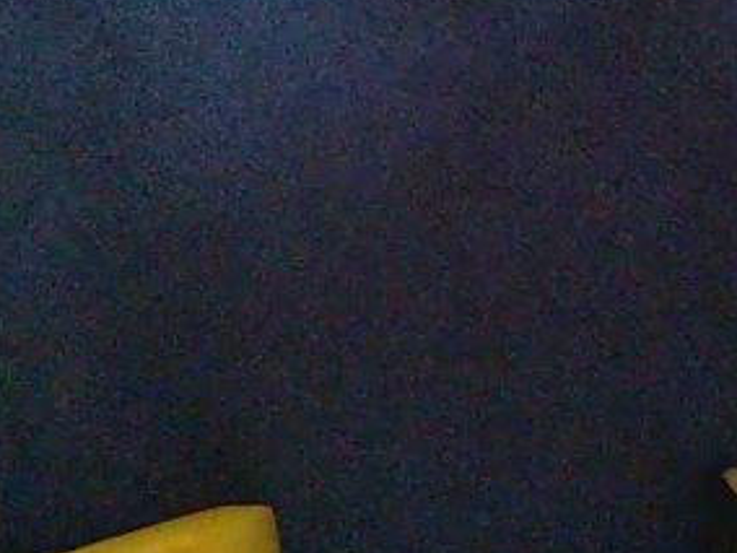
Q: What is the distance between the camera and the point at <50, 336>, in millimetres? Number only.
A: 91
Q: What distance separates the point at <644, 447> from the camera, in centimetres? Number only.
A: 9
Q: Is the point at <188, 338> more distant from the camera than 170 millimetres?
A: No
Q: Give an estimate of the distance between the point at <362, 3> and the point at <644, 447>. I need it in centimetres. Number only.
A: 5
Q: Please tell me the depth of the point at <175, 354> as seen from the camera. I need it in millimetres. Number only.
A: 91
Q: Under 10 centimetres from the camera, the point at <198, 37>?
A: Yes
